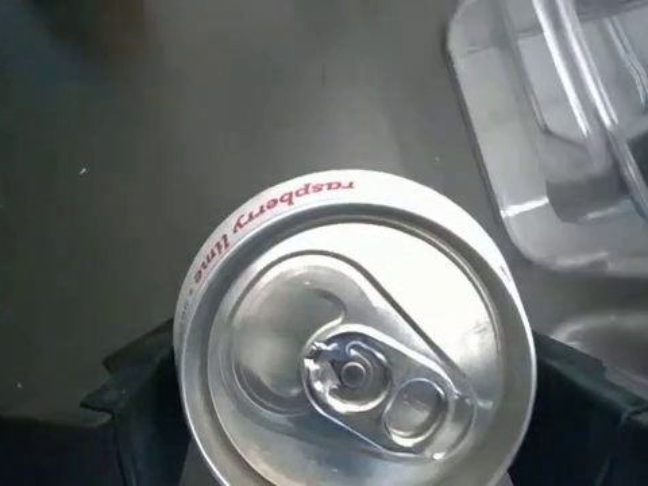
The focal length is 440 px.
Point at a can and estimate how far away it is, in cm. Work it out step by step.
Position in the image: (355, 344)
Endpoints: (176, 328), (528, 328)
Size in the image = 528 - 176 = 352 px
Physical size ≈ 6.1 cm
Distance from the camera = focal length · physical size / size in the image = 440 · 6.1 / 352 = 7.6 cm
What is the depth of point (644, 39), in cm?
21.1
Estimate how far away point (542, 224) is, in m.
0.204
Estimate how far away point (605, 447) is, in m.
0.063
